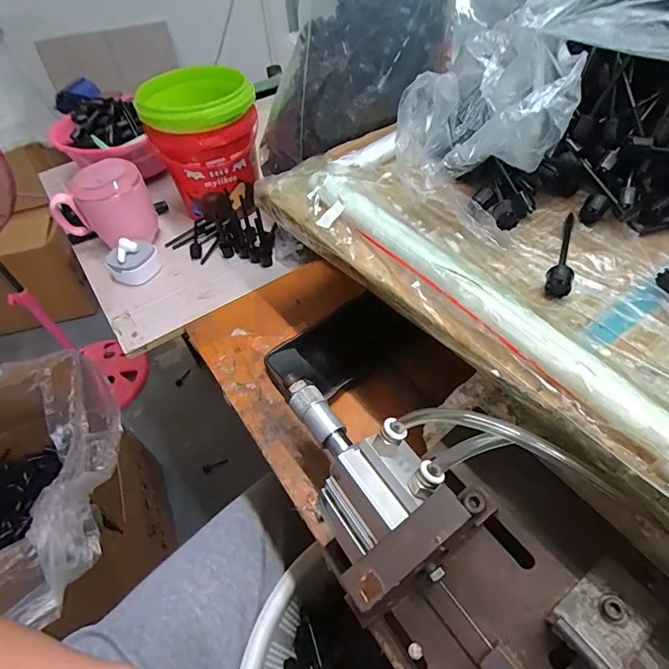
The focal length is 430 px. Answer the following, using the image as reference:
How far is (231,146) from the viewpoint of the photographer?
1.644 feet

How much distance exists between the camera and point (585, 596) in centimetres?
22.9

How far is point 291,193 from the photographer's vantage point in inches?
14.29

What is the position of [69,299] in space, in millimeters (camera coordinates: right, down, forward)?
(-917, -123, 1477)

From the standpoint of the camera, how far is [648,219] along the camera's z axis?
11.60 inches

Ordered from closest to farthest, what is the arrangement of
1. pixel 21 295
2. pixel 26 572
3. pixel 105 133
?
pixel 26 572 → pixel 105 133 → pixel 21 295

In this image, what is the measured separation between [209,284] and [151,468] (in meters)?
0.73

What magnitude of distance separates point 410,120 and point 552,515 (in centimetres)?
26.4

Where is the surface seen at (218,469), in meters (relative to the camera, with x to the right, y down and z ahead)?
(-0.305, 0.355, 1.122)

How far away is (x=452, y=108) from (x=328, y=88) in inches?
5.58

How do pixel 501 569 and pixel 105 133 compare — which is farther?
pixel 105 133

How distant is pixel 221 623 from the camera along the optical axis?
40.9 cm

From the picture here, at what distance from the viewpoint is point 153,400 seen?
1278 mm

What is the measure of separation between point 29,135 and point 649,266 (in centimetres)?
177.5

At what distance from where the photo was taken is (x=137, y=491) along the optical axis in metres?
0.84

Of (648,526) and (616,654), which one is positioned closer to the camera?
(616,654)

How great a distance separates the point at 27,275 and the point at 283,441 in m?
1.44

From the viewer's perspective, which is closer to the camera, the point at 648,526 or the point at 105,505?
the point at 648,526

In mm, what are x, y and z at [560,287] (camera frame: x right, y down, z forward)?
(133, -28, 251)

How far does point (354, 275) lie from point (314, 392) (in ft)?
0.29

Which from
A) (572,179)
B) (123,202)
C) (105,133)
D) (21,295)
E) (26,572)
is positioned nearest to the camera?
(572,179)

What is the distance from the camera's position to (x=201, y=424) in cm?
119.4

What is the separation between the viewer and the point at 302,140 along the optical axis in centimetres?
42.1
